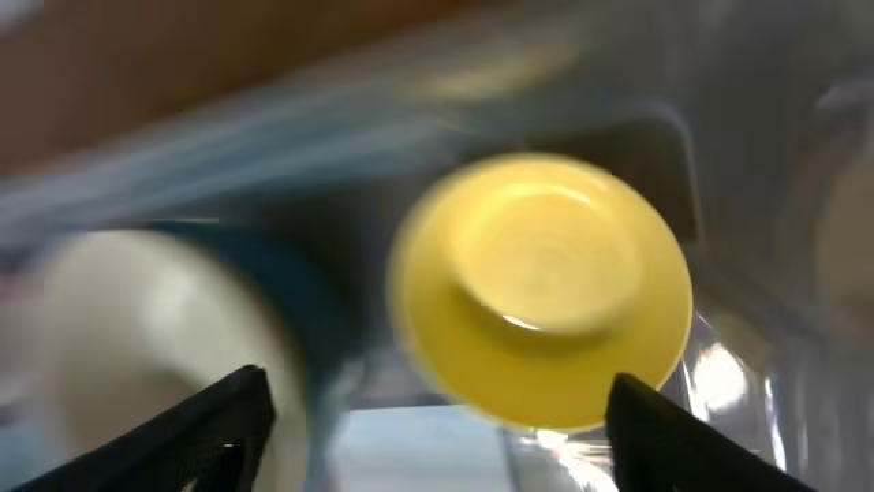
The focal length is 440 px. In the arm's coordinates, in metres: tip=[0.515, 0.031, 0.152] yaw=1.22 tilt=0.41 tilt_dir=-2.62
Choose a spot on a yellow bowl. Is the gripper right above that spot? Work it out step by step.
Yellow bowl: at (541, 284)
Going straight down, the gripper lands at: (525, 264)
Error right in the image ≈ 0.009 m
Error up in the image ≈ -0.010 m
Image right, in the arm's axes = (cos(yaw), sin(yaw)) = (cos(1.22), sin(1.22)) = (0.344, 0.939)
Image up, in the arm's axes = (-sin(yaw), cos(yaw)) = (-0.939, 0.344)
Move = error right × image right + error up × image up = 0.009 × (0.344, 0.939) + (-0.010) × (-0.939, 0.344) = (0.012, 0.005) m
Goal = tip + move = (0.515, 0.031) + (0.012, 0.005) = (0.527, 0.036) m
Distance to move = √(0.012² + 0.005²) = 0.013 m
Lined up (within 0.02 m)? 0.013 < 0.02, so yes
